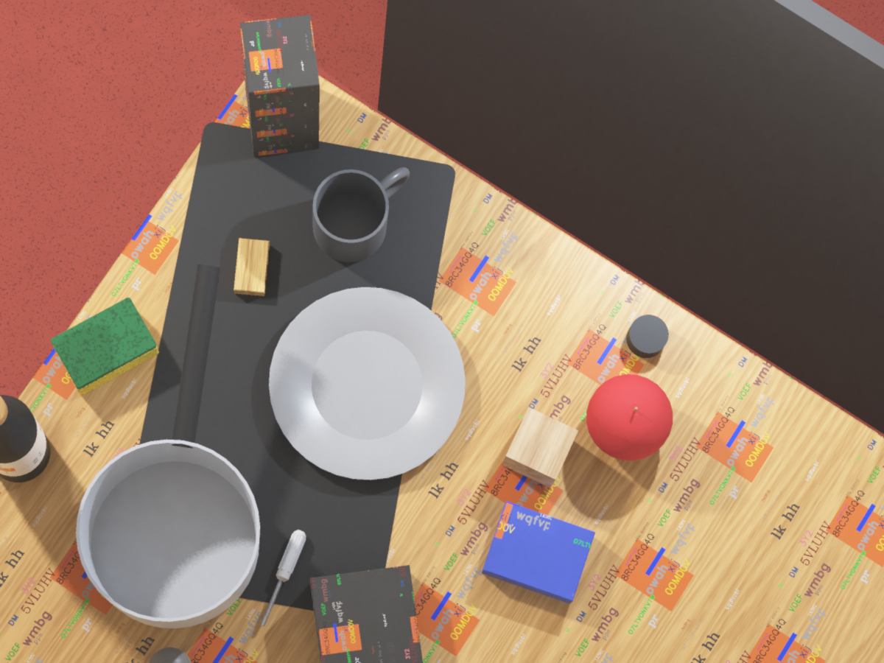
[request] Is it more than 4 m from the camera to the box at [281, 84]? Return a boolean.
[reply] False
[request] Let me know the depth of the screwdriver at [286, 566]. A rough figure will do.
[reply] 2.3 m.
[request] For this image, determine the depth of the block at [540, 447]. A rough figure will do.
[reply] 2.3 m.
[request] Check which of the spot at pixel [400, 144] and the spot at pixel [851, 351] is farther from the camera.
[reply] The spot at pixel [851, 351].
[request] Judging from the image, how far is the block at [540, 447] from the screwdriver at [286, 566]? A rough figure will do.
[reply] 0.3 m.
